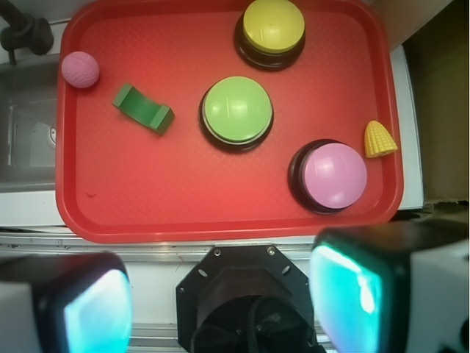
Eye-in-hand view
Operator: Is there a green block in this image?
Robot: Yes.
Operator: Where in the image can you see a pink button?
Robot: [334, 176]
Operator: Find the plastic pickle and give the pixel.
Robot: Not in view.
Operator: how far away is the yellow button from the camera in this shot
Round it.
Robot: 0.26 meters.
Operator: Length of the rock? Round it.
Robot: No rock in view.
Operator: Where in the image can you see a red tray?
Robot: [147, 198]
